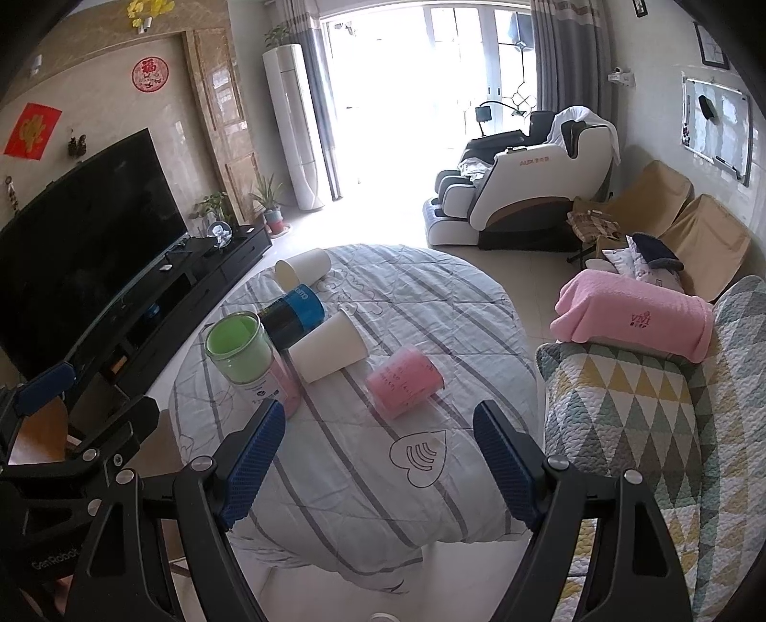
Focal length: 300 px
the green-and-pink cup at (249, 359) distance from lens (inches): 10.5
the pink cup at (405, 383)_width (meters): 0.075
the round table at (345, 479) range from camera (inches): 11.0
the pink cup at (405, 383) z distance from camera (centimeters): 30.1
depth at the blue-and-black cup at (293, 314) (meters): 0.410
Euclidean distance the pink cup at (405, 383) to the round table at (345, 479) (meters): 0.121
